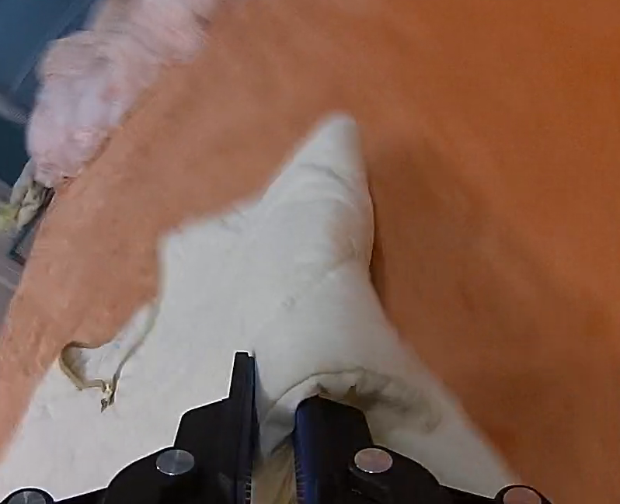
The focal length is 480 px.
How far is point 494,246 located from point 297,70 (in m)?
0.353

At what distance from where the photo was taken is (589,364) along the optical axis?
145 mm

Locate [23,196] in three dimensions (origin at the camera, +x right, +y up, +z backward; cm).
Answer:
(-106.3, 20.7, -156.7)

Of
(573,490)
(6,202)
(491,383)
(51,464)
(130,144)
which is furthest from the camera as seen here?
(6,202)

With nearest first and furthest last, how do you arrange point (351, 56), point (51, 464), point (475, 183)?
point (475, 183) < point (51, 464) < point (351, 56)

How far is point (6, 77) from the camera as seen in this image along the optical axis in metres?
1.383

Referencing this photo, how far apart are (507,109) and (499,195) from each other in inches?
2.37

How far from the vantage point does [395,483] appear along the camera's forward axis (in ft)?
0.244

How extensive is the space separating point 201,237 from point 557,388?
249 mm

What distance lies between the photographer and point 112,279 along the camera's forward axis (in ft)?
1.668

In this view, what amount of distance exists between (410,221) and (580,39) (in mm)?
152

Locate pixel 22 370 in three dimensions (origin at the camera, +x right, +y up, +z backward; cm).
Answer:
(-40.2, -16.9, -57.8)

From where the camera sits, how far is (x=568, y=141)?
20.3cm

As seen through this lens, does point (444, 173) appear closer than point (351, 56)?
Yes

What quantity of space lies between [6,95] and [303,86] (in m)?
1.517

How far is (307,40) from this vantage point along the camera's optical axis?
0.524 metres

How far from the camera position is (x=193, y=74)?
828 millimetres

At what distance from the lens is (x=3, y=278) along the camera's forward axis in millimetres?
1583

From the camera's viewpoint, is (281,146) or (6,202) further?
(6,202)

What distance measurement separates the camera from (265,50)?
2.015 ft

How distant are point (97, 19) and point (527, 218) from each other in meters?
1.330

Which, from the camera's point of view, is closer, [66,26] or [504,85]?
[504,85]

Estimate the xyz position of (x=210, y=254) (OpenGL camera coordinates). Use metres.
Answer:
(-0.065, -0.002, -0.309)
